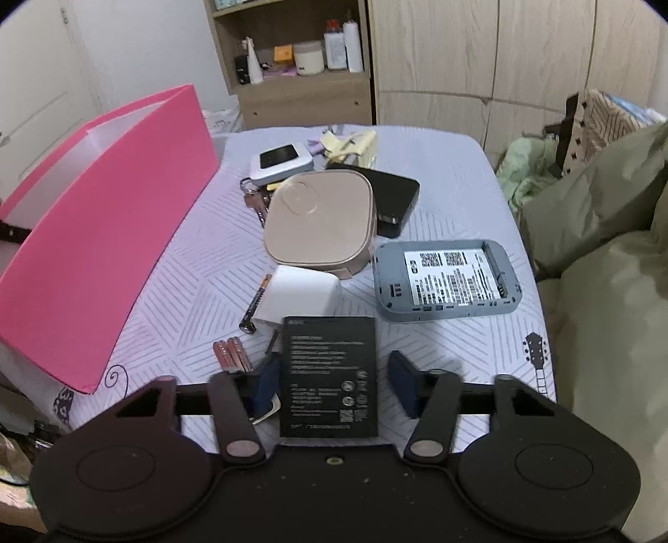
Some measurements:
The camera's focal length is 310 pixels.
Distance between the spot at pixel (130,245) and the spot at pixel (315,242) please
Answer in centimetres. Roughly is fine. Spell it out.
fifteen centimetres
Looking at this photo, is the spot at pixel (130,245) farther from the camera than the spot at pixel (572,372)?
nope
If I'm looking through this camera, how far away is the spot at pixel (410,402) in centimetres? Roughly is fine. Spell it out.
ten centimetres
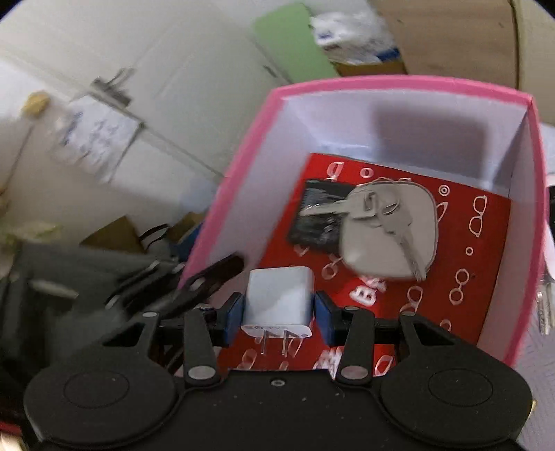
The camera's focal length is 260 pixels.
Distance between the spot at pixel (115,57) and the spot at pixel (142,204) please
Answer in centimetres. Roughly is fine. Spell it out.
sixty-eight centimetres
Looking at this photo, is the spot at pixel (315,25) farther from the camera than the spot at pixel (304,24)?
nope
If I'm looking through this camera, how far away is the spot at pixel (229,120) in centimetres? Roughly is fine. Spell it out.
one hundred twenty-five centimetres
